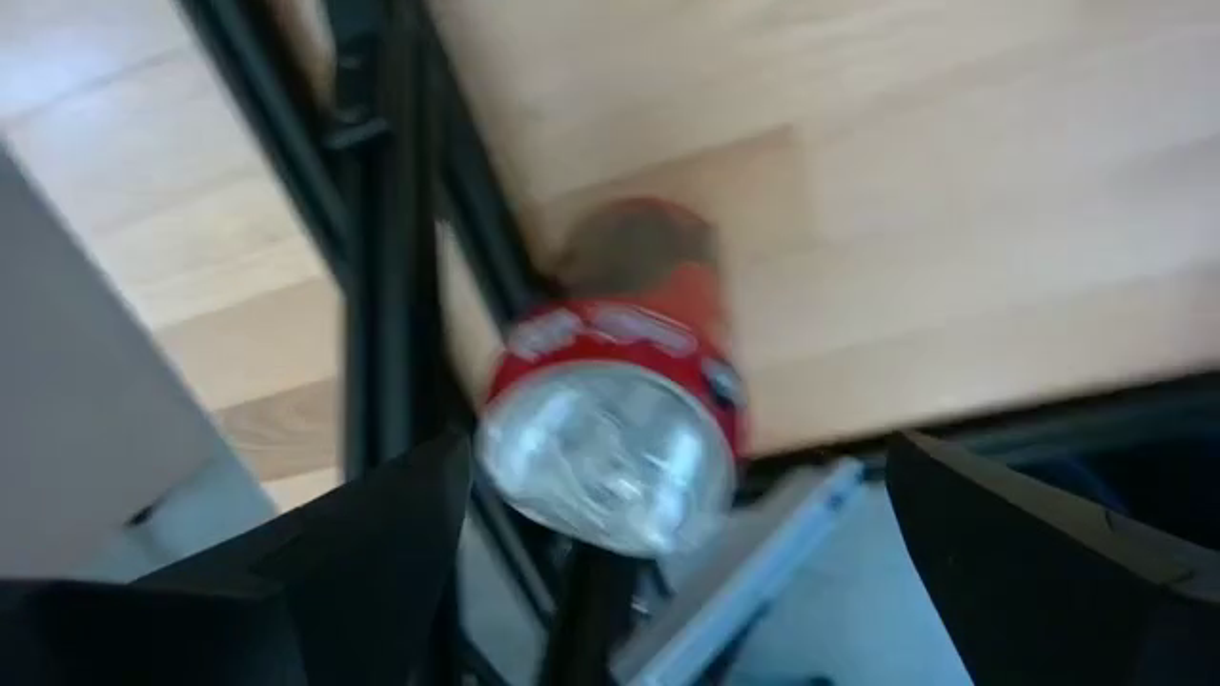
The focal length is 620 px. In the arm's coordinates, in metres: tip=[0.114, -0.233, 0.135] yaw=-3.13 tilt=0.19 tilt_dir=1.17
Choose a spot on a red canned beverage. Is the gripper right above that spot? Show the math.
Red canned beverage: pixel (612, 431)
Where the gripper would land: (672, 364)
Gap right in the picture ≈ -0.012 m
Gap up in the picture ≈ -0.014 m
Picture right, in the arm's axes = (cos(yaw), sin(yaw)) = (cos(-3.13), sin(-3.13)) = (-1.000, -0.012)
Picture up, in the arm's axes = (-sin(yaw), cos(yaw)) = (0.012, -1.000)
Move = gap right · picture right + gap up · picture up = -0.012 · (-1.000, -0.012) + (-0.014) · (0.012, -1.000) = (0.012, 0.014) m
Goal = tip + move = (0.114, -0.233) + (0.012, 0.014) = (0.126, -0.219) m
Distance to move = √(0.012² + 0.014²) = 0.018 m
Lined up (within 0.02 m)? 0.018 < 0.02, so yes
